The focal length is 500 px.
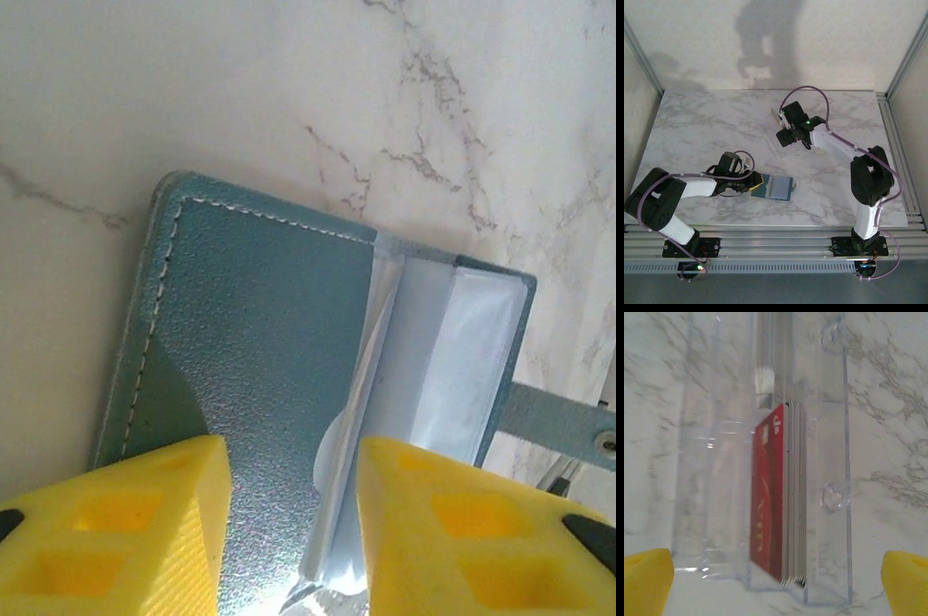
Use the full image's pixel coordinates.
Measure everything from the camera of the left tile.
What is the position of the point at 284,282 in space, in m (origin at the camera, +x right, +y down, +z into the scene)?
(-0.005, -0.005, 0.095)

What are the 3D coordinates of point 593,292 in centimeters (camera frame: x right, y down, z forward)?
(20.7, -1.1, 37.2)

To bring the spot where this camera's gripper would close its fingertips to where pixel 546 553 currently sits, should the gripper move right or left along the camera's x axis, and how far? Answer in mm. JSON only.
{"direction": "right", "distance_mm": 30}

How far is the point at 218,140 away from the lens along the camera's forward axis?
0.265ft

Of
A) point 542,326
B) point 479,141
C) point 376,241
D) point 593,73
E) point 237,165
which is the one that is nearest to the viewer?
point 237,165

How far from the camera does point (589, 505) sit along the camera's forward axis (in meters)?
0.701

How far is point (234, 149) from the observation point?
8.4 cm

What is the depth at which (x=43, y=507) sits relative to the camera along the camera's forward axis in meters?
0.064

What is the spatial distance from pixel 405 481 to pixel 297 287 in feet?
0.136

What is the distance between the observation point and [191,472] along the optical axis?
7.4 cm

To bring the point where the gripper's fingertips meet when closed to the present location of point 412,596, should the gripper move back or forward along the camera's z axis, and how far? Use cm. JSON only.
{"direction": "back", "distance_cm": 3.6}

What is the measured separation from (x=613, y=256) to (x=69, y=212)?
427 mm

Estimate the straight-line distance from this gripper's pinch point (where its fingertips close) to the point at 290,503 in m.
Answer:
0.025

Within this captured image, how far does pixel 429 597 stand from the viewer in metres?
0.053

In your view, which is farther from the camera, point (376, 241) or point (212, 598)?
point (376, 241)

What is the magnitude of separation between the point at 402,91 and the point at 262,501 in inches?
3.83

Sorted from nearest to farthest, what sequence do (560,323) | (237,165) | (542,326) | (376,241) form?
1. (237,165)
2. (376,241)
3. (542,326)
4. (560,323)

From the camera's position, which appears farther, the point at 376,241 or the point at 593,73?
the point at 593,73

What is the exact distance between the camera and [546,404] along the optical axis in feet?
0.598

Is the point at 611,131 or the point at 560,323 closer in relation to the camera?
the point at 611,131

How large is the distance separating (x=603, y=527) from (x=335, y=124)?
81 millimetres

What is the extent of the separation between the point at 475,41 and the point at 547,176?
9.9cm

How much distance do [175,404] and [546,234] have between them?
211 millimetres

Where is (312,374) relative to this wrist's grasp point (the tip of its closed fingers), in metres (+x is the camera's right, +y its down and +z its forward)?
(0.004, -0.015, 0.013)

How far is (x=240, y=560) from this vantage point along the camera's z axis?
10.7 centimetres

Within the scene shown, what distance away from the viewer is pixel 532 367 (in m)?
0.287

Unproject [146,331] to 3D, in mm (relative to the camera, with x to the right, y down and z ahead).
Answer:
(-25, 4, 76)
